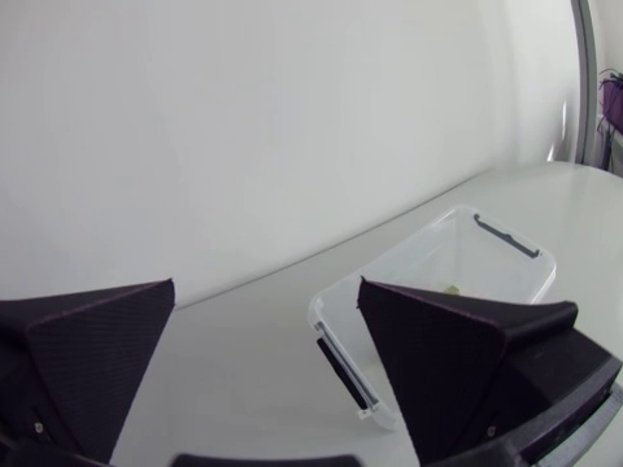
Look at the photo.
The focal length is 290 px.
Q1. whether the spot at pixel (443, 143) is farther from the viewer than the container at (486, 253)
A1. yes

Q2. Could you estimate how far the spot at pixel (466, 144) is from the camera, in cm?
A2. 69.4 centimeters

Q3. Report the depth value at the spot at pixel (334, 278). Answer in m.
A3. 0.603 meters

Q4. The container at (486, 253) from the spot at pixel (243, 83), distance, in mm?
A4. 477 millimeters

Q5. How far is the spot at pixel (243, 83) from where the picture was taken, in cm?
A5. 44.3 centimeters

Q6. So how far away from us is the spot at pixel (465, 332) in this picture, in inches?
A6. 2.4 inches

